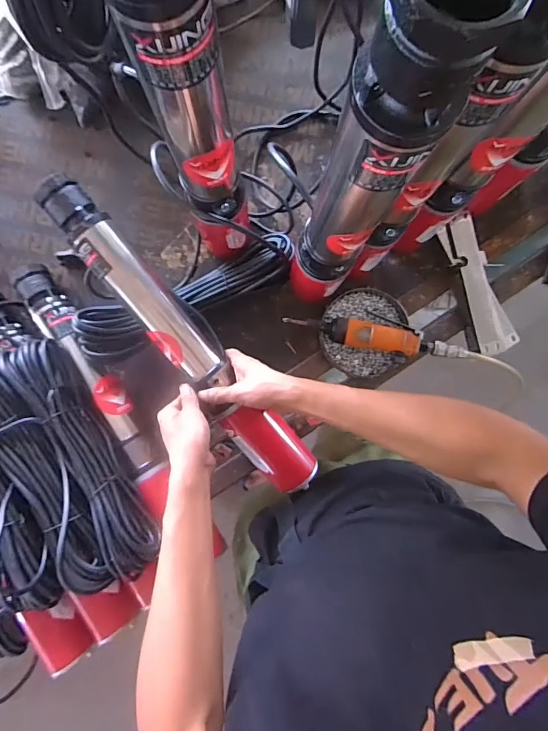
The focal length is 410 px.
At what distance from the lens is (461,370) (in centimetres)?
160.0

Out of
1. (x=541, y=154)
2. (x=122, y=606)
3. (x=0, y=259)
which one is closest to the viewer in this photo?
(x=541, y=154)

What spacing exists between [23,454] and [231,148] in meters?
0.479

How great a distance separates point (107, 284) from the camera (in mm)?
542

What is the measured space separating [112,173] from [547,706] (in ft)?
2.639

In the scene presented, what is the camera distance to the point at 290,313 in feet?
2.245

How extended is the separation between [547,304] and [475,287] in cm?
113.4

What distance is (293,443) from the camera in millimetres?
622

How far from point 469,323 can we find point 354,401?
32.2cm

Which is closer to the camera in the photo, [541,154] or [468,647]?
[468,647]

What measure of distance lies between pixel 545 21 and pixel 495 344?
52.2cm

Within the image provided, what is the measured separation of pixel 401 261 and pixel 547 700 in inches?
23.69

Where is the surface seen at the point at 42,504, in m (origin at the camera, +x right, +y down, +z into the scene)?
(-0.314, 0.189, 0.562)

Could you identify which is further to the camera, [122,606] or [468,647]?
[122,606]

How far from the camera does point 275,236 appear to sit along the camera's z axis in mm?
650

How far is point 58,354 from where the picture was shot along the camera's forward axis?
596mm

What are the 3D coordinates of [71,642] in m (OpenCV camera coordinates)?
(-0.298, 0.407, 0.609)

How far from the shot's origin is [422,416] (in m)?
0.436

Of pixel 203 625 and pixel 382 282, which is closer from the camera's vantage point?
pixel 203 625

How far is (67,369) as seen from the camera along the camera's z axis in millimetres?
602

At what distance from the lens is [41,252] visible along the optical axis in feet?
2.251

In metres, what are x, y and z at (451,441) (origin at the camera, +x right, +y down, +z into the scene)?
(0.180, 0.077, 0.421)

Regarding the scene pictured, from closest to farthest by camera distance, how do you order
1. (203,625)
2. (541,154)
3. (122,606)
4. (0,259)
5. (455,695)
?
(455,695), (203,625), (541,154), (122,606), (0,259)
